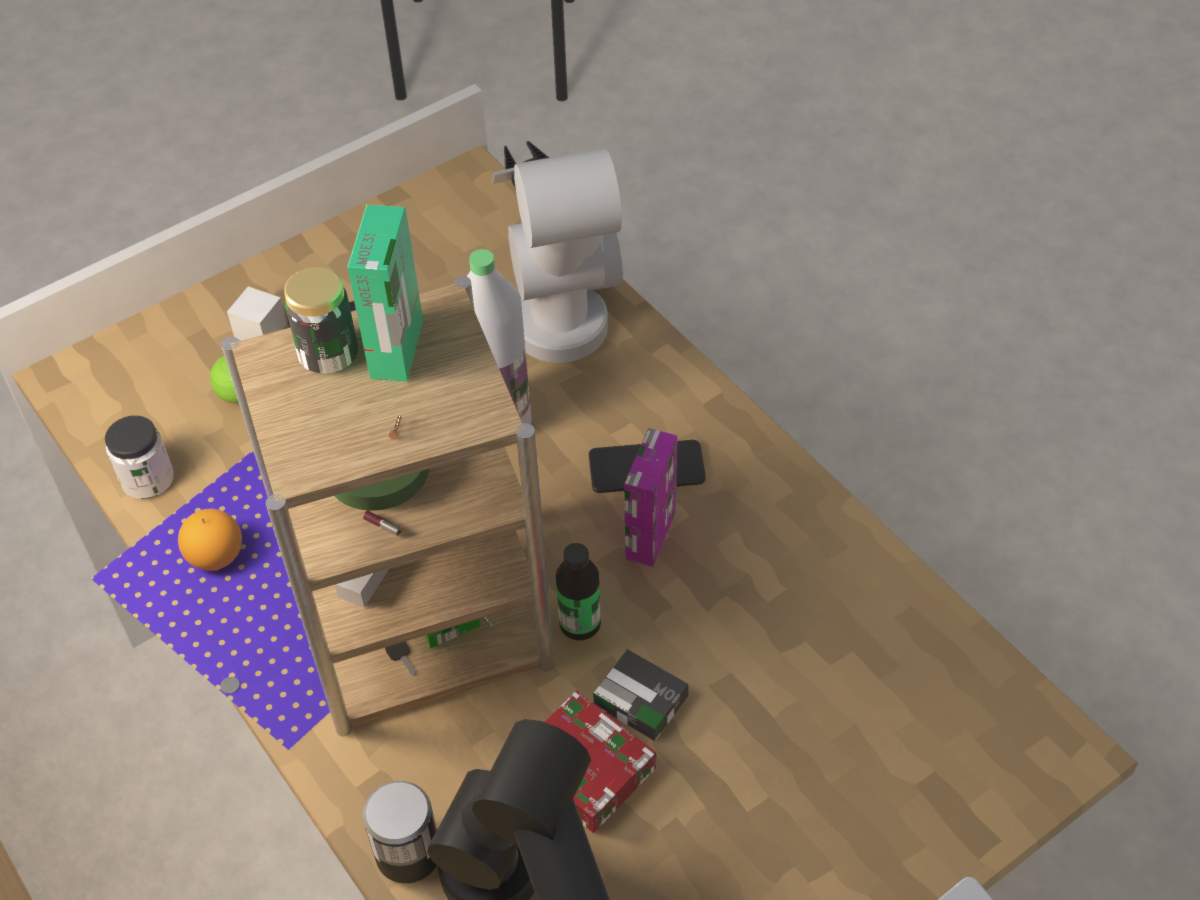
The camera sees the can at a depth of 1.7 meters.
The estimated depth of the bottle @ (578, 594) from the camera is 1.9 meters.
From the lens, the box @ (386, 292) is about 1.5 meters away.
